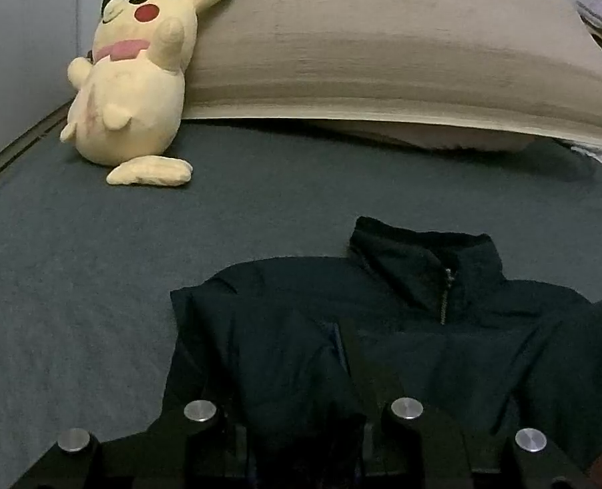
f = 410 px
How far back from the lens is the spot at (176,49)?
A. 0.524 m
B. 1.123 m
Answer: A. 0.524 m
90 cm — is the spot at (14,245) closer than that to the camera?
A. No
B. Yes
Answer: B. Yes
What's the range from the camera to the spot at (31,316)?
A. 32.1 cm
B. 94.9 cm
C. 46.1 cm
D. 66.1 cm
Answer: A. 32.1 cm
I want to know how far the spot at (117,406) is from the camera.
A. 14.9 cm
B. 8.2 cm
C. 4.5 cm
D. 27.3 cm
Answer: D. 27.3 cm
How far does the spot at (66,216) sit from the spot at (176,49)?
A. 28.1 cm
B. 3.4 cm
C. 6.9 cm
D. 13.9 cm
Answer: A. 28.1 cm
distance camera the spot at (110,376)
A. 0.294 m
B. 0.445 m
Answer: A. 0.294 m
